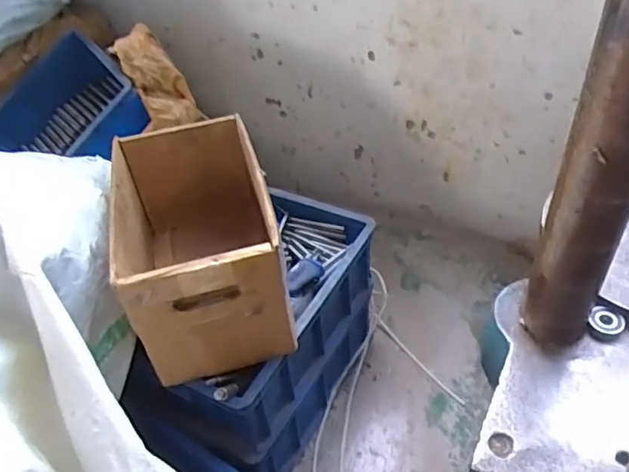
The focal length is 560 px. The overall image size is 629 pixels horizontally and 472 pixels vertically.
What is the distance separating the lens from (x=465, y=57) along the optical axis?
3.476 feet

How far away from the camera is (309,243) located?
0.985 metres

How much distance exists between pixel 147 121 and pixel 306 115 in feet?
1.250

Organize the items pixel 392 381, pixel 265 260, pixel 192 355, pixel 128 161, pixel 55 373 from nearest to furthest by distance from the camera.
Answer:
pixel 55 373 < pixel 265 260 < pixel 192 355 < pixel 128 161 < pixel 392 381

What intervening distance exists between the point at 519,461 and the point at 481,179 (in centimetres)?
82.4

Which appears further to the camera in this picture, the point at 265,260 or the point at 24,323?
the point at 265,260

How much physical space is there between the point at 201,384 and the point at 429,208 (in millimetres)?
777

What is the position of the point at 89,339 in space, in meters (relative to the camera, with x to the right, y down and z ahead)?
(-0.275, 0.127, 0.694)

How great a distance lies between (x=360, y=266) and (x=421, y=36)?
46.6cm

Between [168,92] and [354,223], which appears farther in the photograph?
[168,92]

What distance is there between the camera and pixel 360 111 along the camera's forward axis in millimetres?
1237

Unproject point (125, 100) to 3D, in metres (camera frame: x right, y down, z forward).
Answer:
(-0.366, -0.263, 1.095)

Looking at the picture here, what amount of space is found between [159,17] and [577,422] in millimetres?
1217

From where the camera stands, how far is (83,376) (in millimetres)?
517

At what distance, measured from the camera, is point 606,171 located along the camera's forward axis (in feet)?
1.383

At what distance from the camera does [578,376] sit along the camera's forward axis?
1.732ft

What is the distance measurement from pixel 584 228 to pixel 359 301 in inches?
22.05

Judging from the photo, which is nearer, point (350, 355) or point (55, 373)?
point (55, 373)

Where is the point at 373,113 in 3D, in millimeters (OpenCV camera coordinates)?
(129, -269, 1220)

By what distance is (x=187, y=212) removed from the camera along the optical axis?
0.889 metres

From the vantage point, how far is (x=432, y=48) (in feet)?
3.534

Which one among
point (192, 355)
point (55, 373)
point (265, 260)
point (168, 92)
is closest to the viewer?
point (55, 373)

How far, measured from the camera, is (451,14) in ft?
3.340
